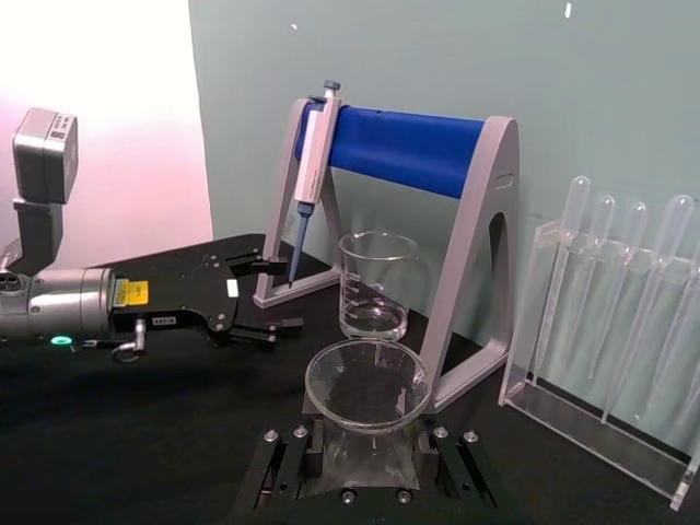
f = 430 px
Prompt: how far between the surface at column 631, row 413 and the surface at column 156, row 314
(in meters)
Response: distance from the surface at column 631, row 413 to the surface at column 156, row 314 is roughly 0.437 m

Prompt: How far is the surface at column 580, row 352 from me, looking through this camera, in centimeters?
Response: From the viewpoint of this photo, the surface at column 580, row 352 is 42.9 cm away.

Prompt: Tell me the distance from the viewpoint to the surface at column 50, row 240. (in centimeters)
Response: The surface at column 50, row 240 is at a depth of 27.2 cm.

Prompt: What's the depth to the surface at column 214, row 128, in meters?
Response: The surface at column 214, row 128 has a depth from the camera of 0.963 m.

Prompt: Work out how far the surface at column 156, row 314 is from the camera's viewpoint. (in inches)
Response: The depth of the surface at column 156, row 314 is 13.2 in.

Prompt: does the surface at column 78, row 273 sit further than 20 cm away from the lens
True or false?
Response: true

